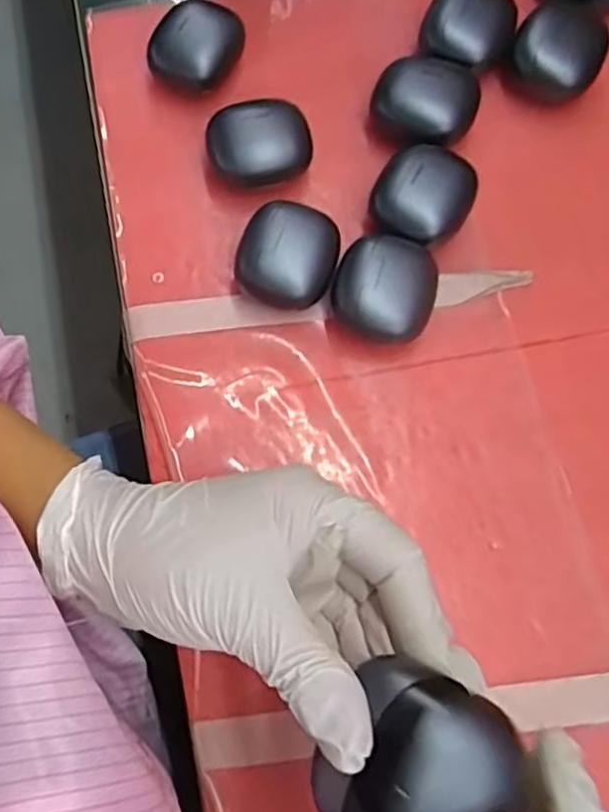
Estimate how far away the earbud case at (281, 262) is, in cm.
36.3
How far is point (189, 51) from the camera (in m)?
0.393
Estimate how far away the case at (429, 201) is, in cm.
37.3
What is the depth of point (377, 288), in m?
0.341
